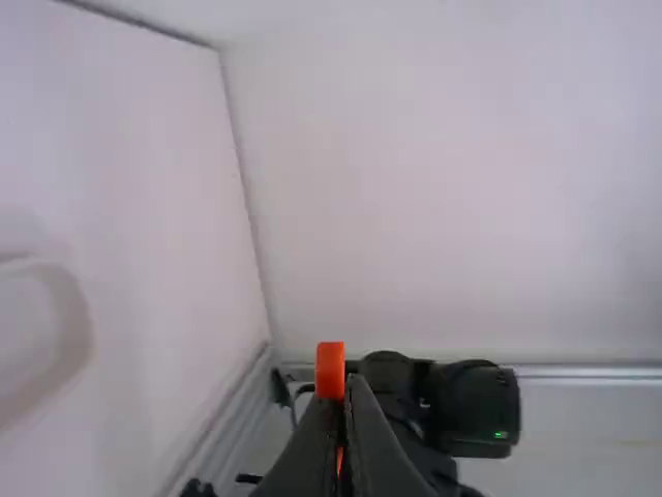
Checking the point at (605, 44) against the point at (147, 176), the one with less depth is the point at (147, 176).
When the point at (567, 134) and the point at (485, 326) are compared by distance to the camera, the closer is the point at (567, 134).
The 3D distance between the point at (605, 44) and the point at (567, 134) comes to 163 mm.
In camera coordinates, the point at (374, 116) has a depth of 848 mm.
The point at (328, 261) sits 966 mm from the camera.
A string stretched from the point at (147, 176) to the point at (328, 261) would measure 461 mm.
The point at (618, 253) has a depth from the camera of 830 mm.
